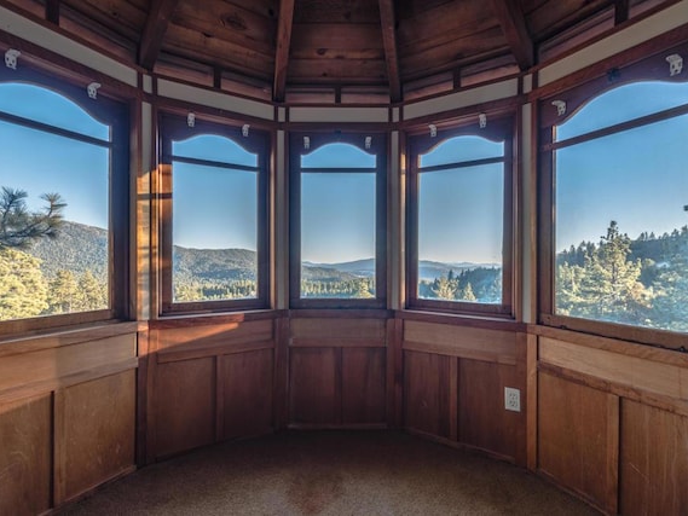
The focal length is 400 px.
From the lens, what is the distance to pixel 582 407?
216 cm

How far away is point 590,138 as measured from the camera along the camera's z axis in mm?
2184

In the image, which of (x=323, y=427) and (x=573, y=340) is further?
(x=323, y=427)

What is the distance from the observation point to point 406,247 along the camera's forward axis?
3021 millimetres

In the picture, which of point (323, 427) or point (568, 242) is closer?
point (568, 242)

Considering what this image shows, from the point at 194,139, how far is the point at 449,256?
6.45ft

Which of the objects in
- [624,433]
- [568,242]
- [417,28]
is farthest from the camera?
[417,28]

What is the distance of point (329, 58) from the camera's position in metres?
3.00

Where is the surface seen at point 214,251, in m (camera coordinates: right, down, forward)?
(-0.91, -0.04, 2.82)

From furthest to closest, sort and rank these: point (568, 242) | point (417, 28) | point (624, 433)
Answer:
point (417, 28) > point (568, 242) > point (624, 433)

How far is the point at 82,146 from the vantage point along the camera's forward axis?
2283 mm

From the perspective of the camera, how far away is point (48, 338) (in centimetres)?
199

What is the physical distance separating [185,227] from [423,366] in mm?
1939

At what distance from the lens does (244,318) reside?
2842 millimetres

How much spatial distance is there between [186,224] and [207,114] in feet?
2.53

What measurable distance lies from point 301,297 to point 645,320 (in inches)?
82.9

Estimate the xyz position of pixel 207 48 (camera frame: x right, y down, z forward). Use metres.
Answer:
(-0.94, -1.44, 2.75)

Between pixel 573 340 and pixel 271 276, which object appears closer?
pixel 573 340

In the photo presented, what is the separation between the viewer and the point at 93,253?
2.32 meters

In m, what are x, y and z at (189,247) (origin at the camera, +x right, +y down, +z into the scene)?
(-1.06, -0.07, 2.72)

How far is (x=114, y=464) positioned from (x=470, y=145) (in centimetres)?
301

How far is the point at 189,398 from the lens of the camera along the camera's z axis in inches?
104

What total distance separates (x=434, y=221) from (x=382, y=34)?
1372 mm
